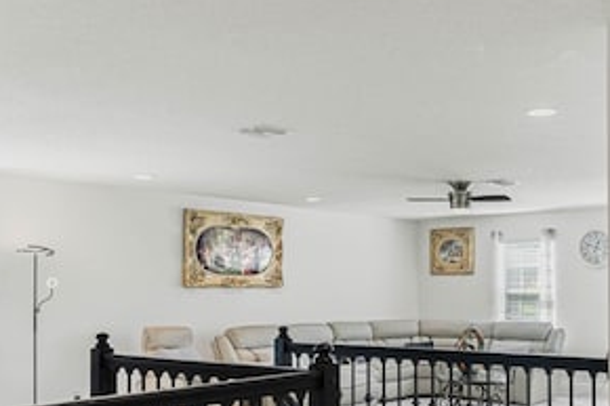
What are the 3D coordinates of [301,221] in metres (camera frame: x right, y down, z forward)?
(-0.02, 0.26, 10.20)

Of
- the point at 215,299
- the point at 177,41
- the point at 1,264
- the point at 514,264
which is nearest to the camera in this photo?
the point at 177,41

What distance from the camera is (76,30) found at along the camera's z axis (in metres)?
3.35

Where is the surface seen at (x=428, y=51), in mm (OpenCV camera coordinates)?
(554, -667, 3498)

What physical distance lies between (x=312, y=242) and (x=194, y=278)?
80.7 inches

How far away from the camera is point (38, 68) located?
392 cm

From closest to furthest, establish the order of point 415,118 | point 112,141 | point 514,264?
point 415,118
point 112,141
point 514,264

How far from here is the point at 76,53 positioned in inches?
144

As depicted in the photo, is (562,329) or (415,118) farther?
(562,329)

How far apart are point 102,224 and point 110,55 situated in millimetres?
4683

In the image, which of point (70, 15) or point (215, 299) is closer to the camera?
point (70, 15)

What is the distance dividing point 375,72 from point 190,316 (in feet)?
18.0

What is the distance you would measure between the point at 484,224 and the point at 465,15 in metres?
8.18

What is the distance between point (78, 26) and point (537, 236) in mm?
8237

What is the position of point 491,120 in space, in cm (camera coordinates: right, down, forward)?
(118, -51, 488)

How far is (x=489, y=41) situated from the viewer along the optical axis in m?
3.34

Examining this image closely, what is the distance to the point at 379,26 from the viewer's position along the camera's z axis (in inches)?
126

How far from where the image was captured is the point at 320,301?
10.3 m

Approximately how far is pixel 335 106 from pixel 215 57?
1.08 meters

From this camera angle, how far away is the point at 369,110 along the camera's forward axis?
4674mm

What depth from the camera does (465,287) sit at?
1111 centimetres

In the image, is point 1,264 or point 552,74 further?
point 1,264

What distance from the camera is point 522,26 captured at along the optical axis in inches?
124
